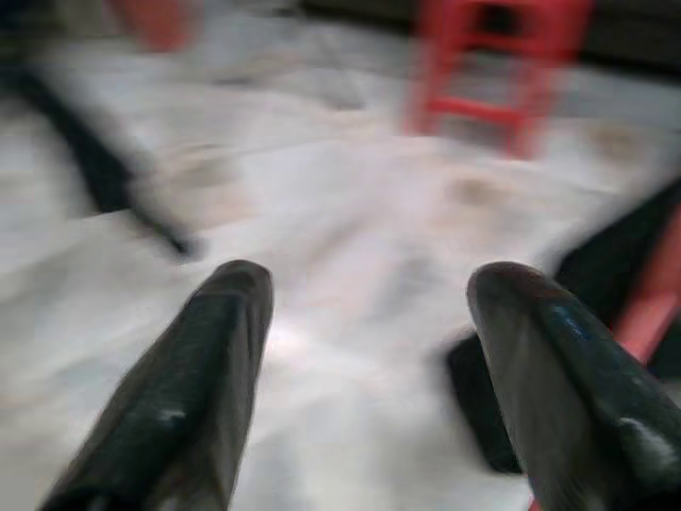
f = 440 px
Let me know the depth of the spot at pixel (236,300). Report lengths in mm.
74 millimetres.
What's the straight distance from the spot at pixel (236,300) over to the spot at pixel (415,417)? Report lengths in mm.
852 millimetres.
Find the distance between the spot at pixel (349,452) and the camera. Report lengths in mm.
832 millimetres.
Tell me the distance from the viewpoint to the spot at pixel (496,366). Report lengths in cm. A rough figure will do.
9 centimetres.
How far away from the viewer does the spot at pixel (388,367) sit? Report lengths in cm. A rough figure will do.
89 centimetres.
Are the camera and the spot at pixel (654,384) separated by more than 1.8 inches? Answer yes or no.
Yes.
